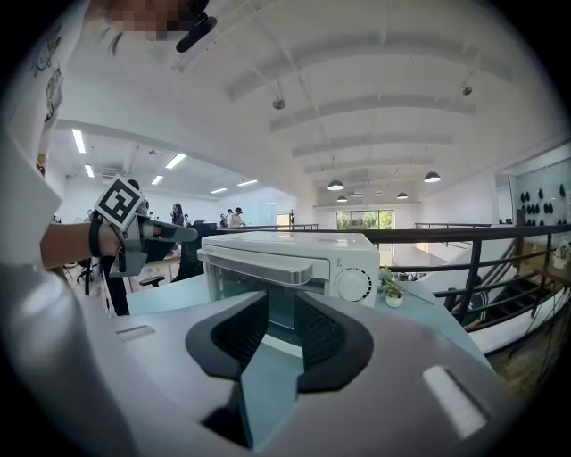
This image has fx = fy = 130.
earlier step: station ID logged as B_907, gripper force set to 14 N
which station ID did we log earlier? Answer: The station ID logged earlier was B_907.
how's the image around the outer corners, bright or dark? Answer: Dark, heavily vignetted
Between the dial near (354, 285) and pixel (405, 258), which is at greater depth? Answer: pixel (405, 258)
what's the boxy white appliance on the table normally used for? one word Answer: Cooking
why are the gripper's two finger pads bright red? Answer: They aren't red, the gripper's finger pads are black.
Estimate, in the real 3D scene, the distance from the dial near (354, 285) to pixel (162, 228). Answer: 33.4cm
